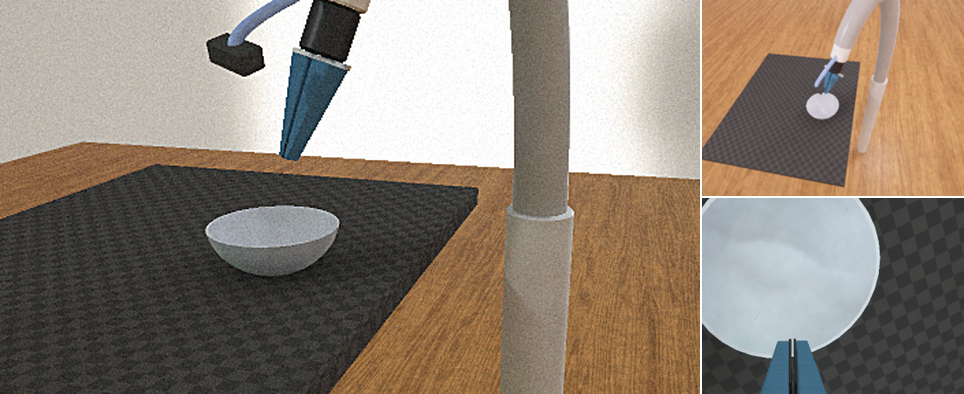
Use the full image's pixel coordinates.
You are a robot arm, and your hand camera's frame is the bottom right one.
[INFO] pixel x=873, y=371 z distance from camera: 33.3 centimetres.
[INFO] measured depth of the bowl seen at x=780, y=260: 23.6 centimetres.
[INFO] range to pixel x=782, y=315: 24.6 centimetres.
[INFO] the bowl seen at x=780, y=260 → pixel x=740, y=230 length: 4.7 centimetres.
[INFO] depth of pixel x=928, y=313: 32.8 centimetres.
